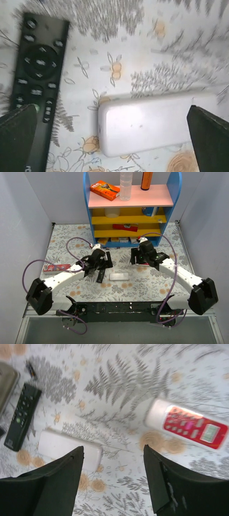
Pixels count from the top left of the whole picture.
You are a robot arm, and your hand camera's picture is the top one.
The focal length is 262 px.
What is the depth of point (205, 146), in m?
0.12
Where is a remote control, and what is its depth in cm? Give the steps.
Pixel: (42, 62)
Edges: (10, 97), (55, 104)
Span in pixels = √((55 − 10)² + (104 − 97)²) = 46 px
Physical span ≈ 3.7 cm
Distance from the camera = focal length × physical span ÷ span in pixels = 262 × 3.7 ÷ 46 = 21.1 cm
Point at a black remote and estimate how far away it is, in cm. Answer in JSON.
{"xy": [38, 92], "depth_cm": 22.0}
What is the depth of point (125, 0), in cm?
25.0
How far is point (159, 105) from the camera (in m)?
0.26
